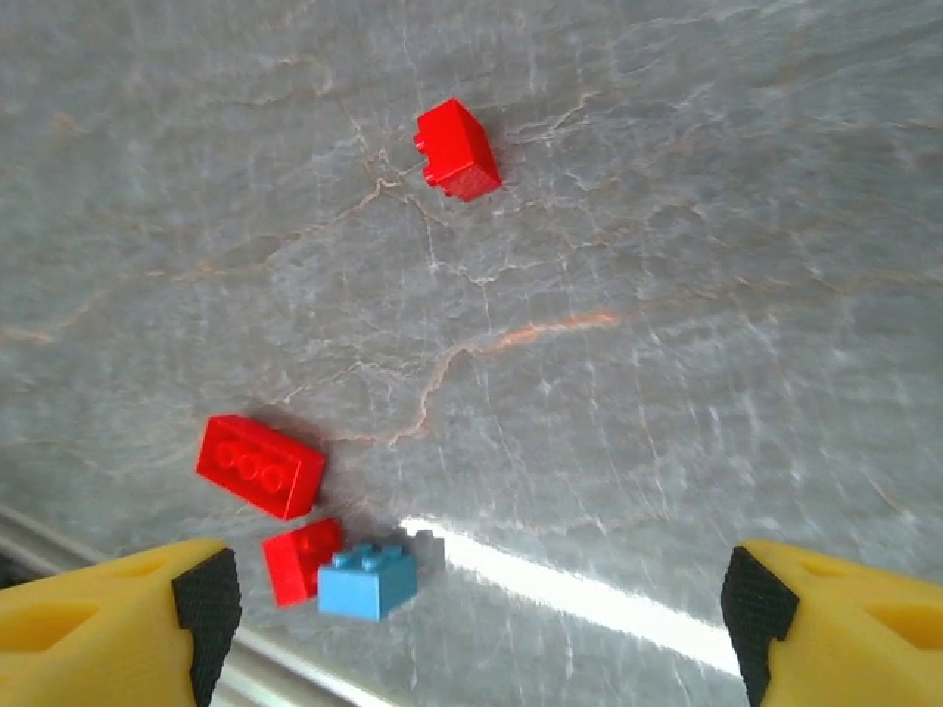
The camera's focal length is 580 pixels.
Question: Toward which side edge of the image should the blue lego at column 369, row 581 be moved to line up with the gripper?
Options: right | left
Answer: right

Question: Would the red lego at column 450, row 139 be described as being to the right of the gripper?
Options: Yes | No
Answer: No

Question: Toward the blue lego at column 369, row 581, does the red lego at column 450, row 139 need to move up or down in the image?
Options: down | up
Answer: down

